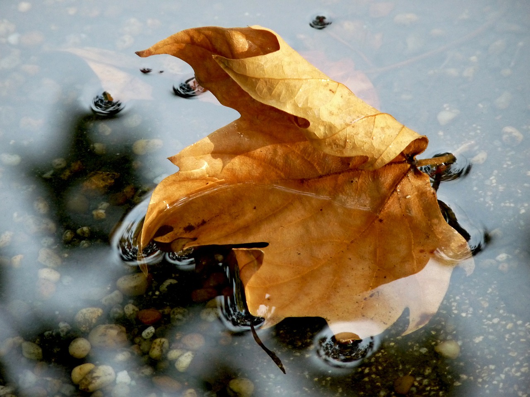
- Identify the one closer to the camera: the submerged pebble near (108, 336) or pixel (515, 3).
- The submerged pebble near (108, 336) is nearer.
- So how far away from us is the thin dark stick in this picture? In cm, please.
- 30.9cm or so.
- Can you tell if the brown leaf fragment is more than 50cm away from the camera? Return a boolean.
- False
